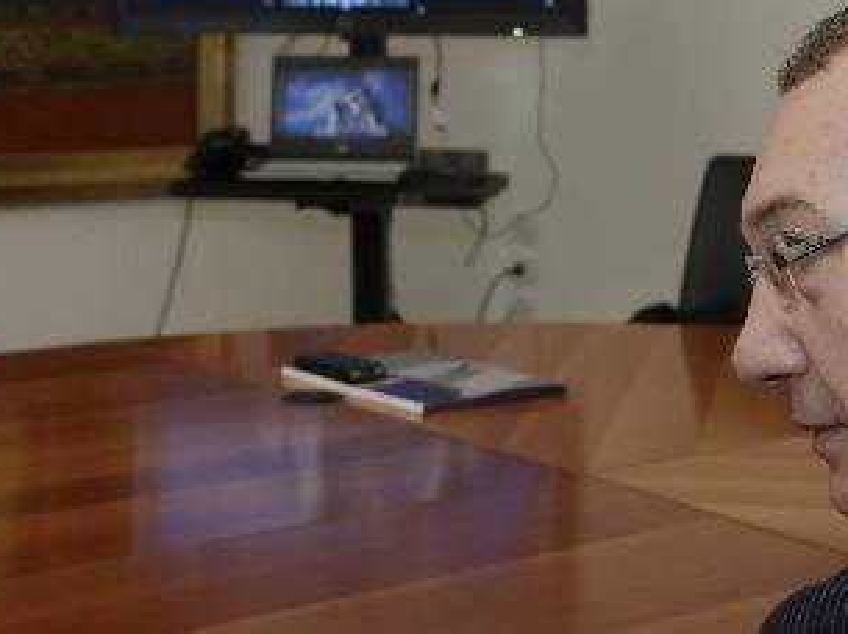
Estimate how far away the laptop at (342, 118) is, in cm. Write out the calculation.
Edges: (246, 177), (418, 61)
True size across the view ≈ 46.0 cm
Size in pixels = √((418 − 246)² + (177 − 61)²) = 207 px
Focal length ≈ 1910 px
Distance from the camera = focal length × true size / size in pixels = 1910 × 46.0 / 207 = 424.4 cm
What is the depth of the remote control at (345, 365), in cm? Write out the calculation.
Edges: (294, 355), (387, 377)
True size across the view ≈ 12.6 cm
Size in pixels = √((387 − 294)² + (377 − 355)²) = 96 px
Distance from the camera = focal length × true size / size in pixels = 1910 × 12.6 / 96 = 250.7 cm
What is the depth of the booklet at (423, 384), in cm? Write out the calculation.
Edges: (285, 382), (567, 388)
True size across the view ≈ 36.6 cm
Size in pixels = √((567 − 285)² + (388 − 382)²) = 282 px
Distance from the camera = focal length × true size / size in pixels = 1910 × 36.6 / 282 = 247.9 cm
